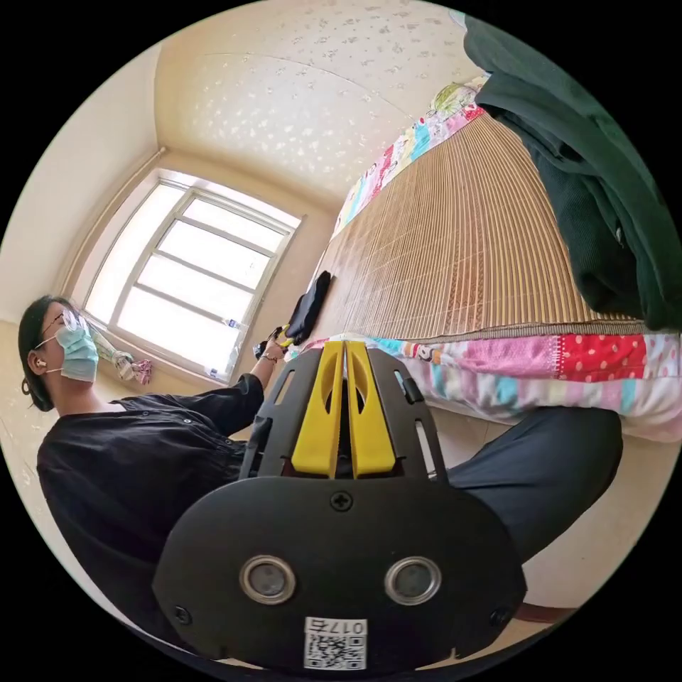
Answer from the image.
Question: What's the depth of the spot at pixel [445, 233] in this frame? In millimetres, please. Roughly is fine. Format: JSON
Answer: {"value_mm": 313}

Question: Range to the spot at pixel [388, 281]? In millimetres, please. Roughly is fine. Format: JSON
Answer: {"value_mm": 438}

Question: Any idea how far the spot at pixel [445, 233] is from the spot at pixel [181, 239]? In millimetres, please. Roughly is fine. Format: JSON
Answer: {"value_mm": 2259}

